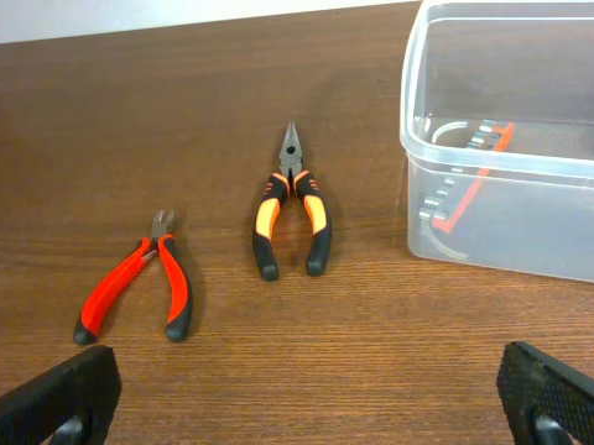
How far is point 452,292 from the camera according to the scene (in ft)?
0.79

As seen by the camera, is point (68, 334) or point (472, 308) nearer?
point (472, 308)

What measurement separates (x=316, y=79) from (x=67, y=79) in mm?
316

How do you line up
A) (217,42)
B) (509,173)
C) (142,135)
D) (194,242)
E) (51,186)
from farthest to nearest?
(217,42), (142,135), (51,186), (194,242), (509,173)

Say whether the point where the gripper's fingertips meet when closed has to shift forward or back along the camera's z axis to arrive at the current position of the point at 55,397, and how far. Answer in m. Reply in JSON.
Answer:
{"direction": "back", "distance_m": 0.021}

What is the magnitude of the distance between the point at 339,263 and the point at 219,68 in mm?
316

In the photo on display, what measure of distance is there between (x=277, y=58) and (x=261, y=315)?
1.097 feet

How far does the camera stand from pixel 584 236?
0.656 ft

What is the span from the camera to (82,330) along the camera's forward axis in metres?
0.25

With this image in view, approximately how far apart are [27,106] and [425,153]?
1.566 feet

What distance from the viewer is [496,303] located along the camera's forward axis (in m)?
0.23

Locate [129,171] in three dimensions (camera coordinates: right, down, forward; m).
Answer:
(-0.149, -0.046, 0.364)

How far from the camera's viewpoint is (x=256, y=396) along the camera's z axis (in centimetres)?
21.7

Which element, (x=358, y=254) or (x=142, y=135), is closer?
(x=358, y=254)

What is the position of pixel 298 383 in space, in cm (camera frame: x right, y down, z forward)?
(0.1, 8.8, 21.8)

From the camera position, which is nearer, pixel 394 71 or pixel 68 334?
pixel 68 334

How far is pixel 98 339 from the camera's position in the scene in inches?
9.95

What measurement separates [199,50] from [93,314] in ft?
1.24

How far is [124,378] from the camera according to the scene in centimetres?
23.3

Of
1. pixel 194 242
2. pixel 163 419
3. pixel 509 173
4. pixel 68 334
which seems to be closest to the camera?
pixel 509 173

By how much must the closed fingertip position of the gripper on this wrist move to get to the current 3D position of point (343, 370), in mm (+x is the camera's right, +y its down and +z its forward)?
(23, 47, 124)

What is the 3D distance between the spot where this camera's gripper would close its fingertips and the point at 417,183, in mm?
133

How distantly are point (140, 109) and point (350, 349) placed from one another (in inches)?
13.62

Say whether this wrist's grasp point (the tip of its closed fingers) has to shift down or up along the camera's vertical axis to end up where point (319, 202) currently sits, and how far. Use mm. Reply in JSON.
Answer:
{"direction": "up", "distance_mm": 48}

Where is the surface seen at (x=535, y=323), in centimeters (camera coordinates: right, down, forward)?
(13.5, 5.7, 22.1)

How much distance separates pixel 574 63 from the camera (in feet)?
0.97

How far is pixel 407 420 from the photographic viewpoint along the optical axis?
198 millimetres
